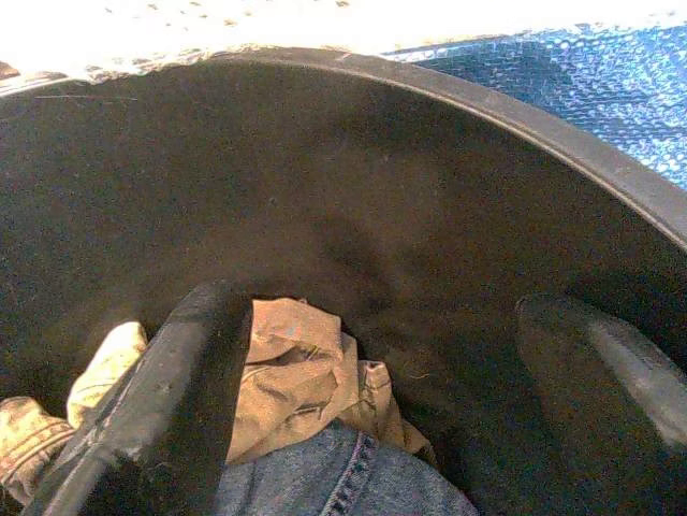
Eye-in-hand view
Where in the image do you see a crumpled tan garment, and how far from the camera (in centimeters)? Write 'none' for anything that's not in the picture.
Answer:
(295, 376), 22cm
Length of the straight line joining the spot at pixel (264, 425) and the spot at pixel (594, 398)? A rough figure will do.
Answer:
It's about 17cm.
